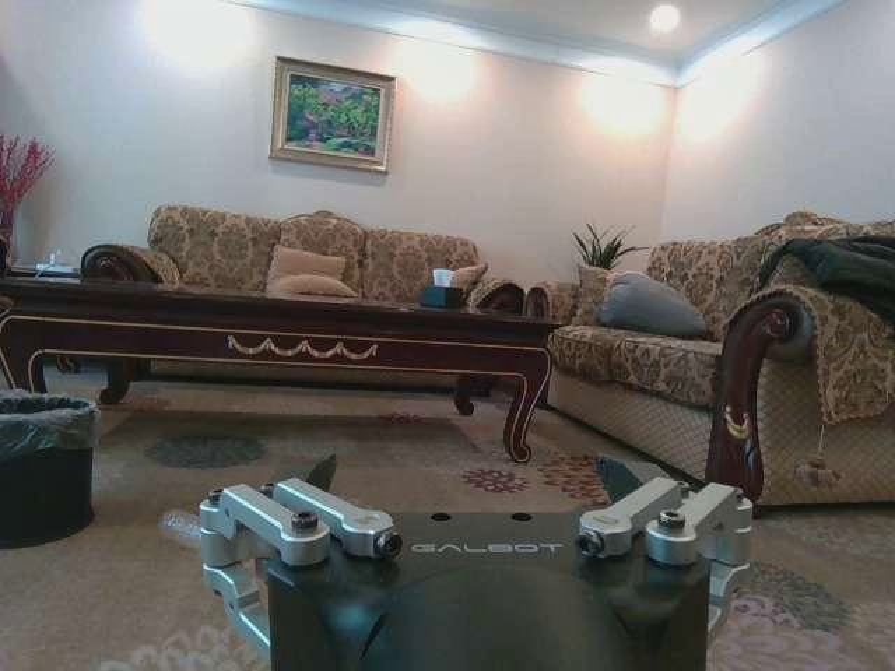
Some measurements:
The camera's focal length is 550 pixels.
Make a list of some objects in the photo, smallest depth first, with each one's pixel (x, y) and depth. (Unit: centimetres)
1. black trash can: [46, 442]; 108.0 cm
2. clear plastic bottle: [182, 527]; 113.6 cm
3. dark jacket: [862, 269]; 141.8 cm
4. patterned sofa: [789, 397]; 154.4 cm
5. dark wooden coffee table: [122, 325]; 159.1 cm
6. tissue box: [431, 295]; 211.0 cm
7. gray pillow: [634, 301]; 246.2 cm
8. beige pillow: [593, 281]; 282.2 cm
9. beige pillow: [305, 284]; 288.1 cm
10. beige pillow: [464, 278]; 322.3 cm
11. patterned sofa: [188, 246]; 329.3 cm
12. beige pillow: [285, 262]; 336.6 cm
13. framed painting: [327, 115]; 370.2 cm
14. green potted plant: [603, 250]; 418.2 cm

